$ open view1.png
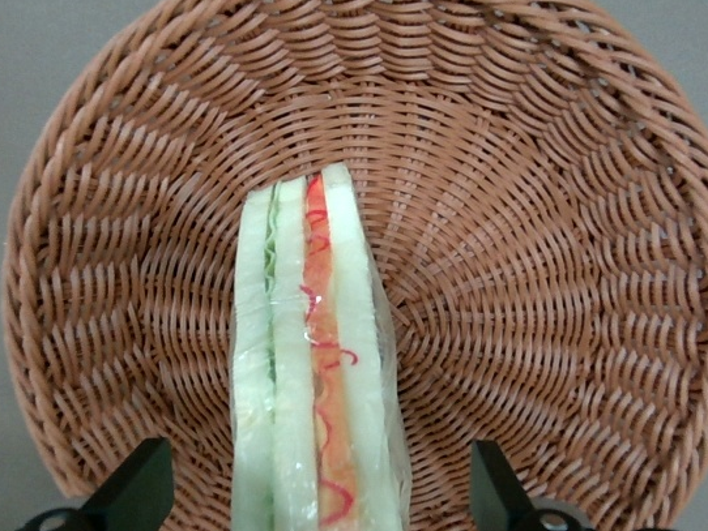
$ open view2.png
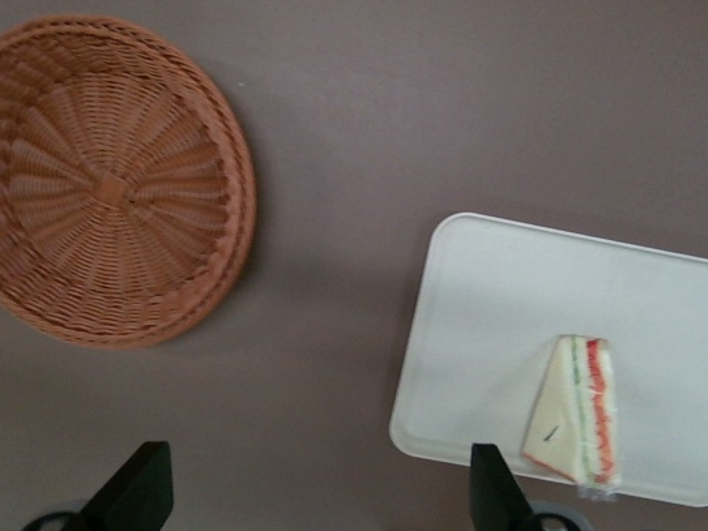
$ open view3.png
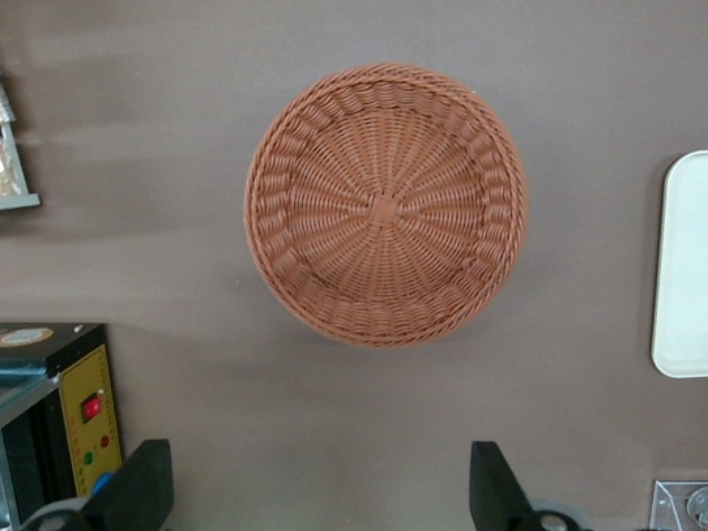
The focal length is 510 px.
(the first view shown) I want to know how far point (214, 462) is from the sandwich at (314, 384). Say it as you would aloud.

Thirteen centimetres

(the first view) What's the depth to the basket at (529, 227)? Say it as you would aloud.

Twenty-three centimetres

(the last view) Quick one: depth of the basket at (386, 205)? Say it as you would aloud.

Fifty-seven centimetres

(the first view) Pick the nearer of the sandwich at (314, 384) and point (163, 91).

The sandwich at (314, 384)

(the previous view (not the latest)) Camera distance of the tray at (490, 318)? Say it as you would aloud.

Fifty-one centimetres

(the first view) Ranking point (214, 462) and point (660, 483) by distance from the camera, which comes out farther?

Point (214, 462)

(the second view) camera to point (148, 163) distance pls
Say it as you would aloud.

Forty-eight centimetres

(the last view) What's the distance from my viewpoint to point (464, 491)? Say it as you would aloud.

Sixty-five centimetres

